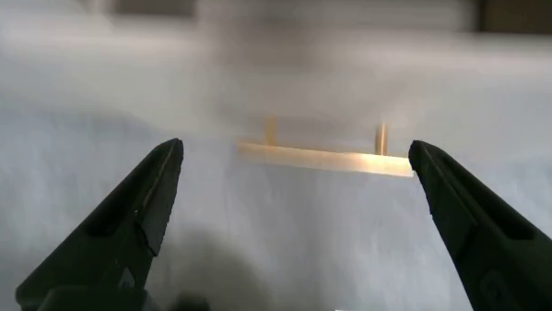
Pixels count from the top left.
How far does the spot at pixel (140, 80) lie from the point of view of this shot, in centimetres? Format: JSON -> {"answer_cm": 36.4}
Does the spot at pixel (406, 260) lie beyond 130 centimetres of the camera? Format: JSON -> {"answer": false}
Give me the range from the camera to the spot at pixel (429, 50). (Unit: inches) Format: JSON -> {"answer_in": 8.6}
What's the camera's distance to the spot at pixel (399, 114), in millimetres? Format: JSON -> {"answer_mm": 334}
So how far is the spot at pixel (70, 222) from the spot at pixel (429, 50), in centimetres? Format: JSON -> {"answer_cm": 87.3}
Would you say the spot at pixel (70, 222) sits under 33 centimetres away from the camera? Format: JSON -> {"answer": false}
